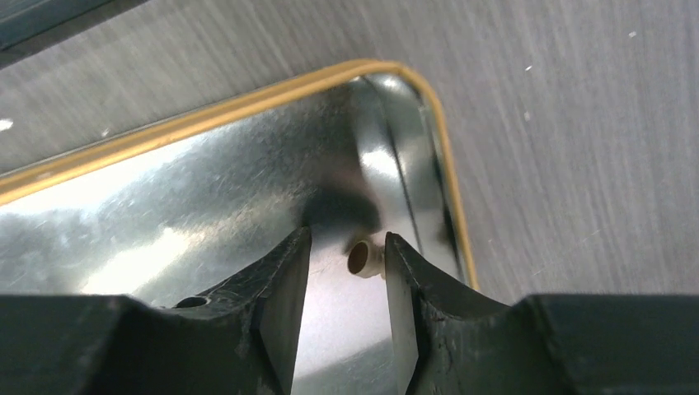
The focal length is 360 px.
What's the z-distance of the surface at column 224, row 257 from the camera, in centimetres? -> 14.9 cm
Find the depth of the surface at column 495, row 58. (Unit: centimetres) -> 15.5 cm
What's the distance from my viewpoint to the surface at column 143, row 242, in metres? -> 0.138 m
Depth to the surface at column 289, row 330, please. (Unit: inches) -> 4.1 in
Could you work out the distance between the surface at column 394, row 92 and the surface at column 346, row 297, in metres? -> 0.097 m
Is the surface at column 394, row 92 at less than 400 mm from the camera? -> yep
